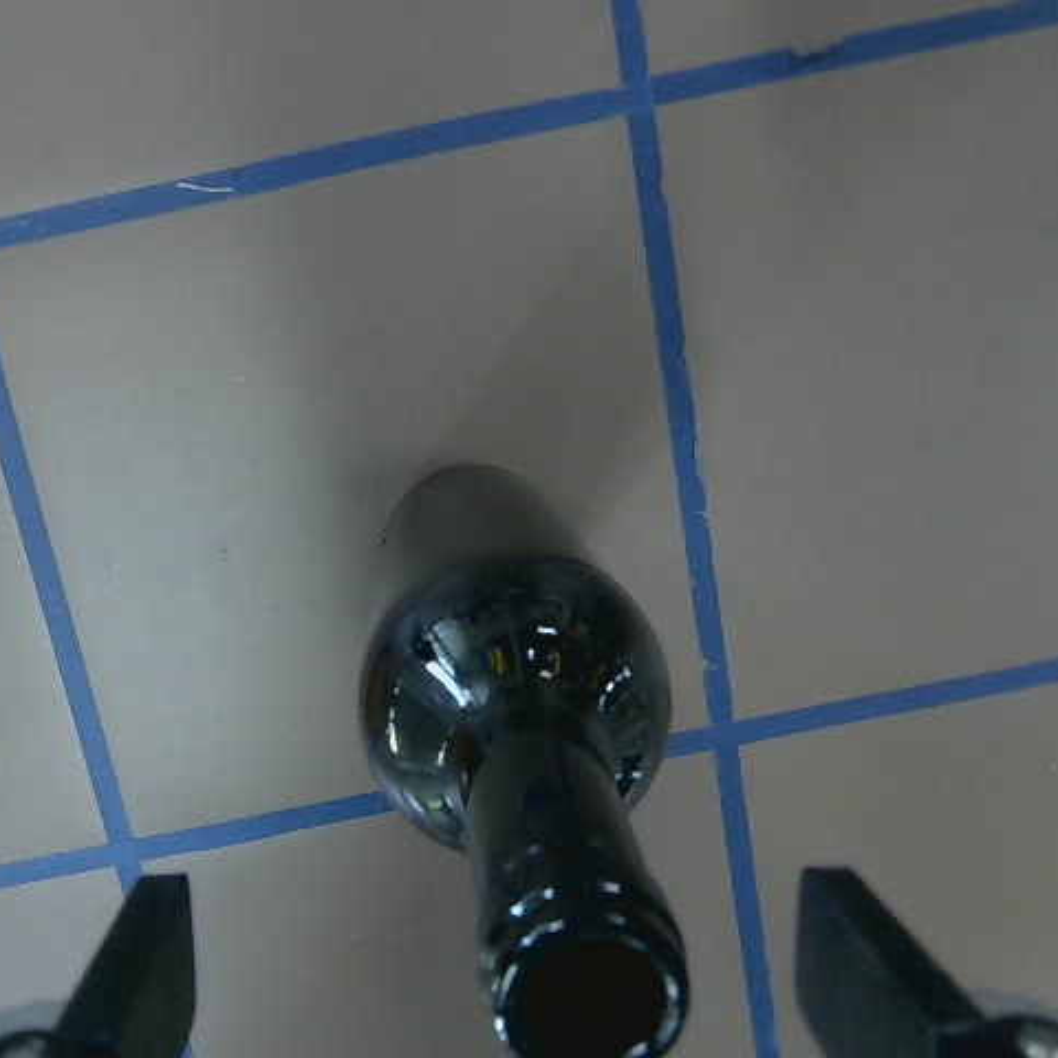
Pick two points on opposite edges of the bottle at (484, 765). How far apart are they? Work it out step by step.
Real size ~ 6.5 cm
Edges: (376, 773), (662, 754)
Size in pixels = sqrt((662 - 376)**2 + (773 - 754)**2) = 287 px
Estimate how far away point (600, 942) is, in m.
0.143
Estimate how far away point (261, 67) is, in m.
0.345
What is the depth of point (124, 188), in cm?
35.4
